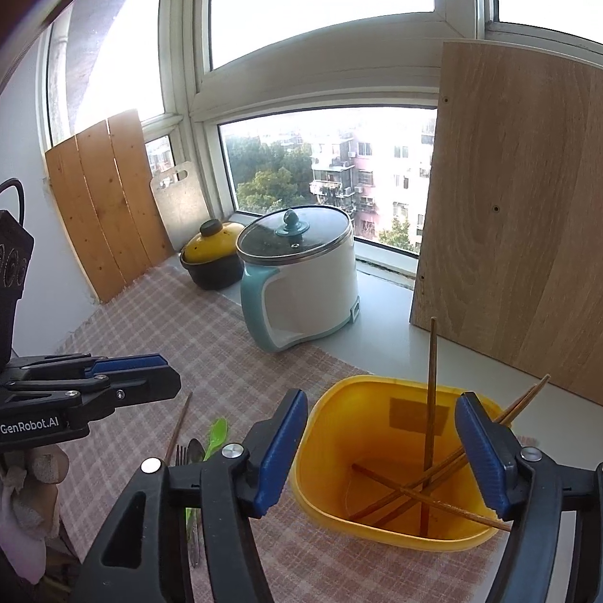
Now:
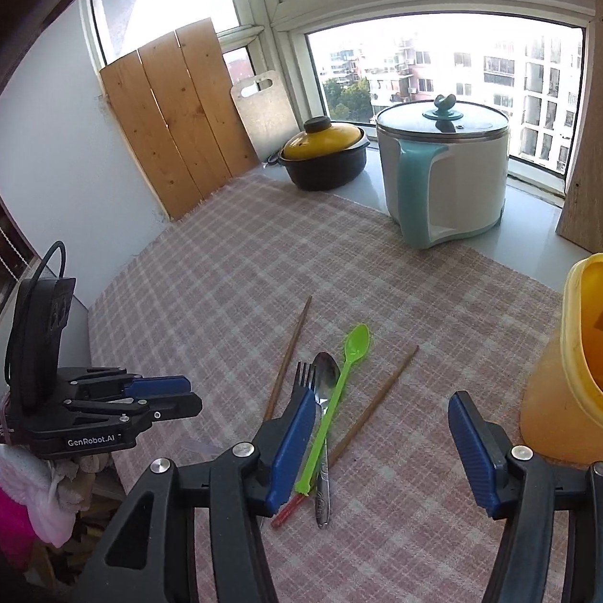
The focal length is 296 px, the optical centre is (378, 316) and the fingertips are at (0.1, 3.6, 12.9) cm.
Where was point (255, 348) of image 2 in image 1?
[153, 431]
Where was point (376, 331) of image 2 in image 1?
[233, 424]
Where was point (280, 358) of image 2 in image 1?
[169, 441]
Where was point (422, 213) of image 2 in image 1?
[263, 327]
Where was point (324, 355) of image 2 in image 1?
[195, 441]
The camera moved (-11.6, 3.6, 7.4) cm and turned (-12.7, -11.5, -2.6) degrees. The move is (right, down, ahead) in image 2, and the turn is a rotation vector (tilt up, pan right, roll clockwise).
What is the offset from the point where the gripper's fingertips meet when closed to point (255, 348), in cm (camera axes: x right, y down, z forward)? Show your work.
In image 1: (153, 431)
Lens distortion: too large to triangulate
Depth by eye ~ 31.5 cm
Right of the camera ~ -14.0 cm
Down from the camera ~ 3.7 cm
Offset = (right, down, depth) - fingertips = (-14.0, 3.7, 31.5) - (0.1, 3.6, 12.9) = (-14.1, 0.1, 18.6) cm
Between the fingers? no
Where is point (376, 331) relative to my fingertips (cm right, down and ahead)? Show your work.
In image 1: (233, 424)
Lens distortion: too large to triangulate
Depth by eye ~ 30.6 cm
Right of the camera = (x - centre x) * depth / focal length = (376 - 378) * 30.6 / 296 = -0.2 cm
Down from the camera = (y - centre y) * depth / focal length = (331 - 316) * 30.6 / 296 = 1.6 cm
Offset = (right, down, depth) - fingertips = (-0.2, 1.6, 30.6) - (0.1, 3.6, 12.9) = (-0.3, -2.0, 17.7) cm
Between the fingers? no
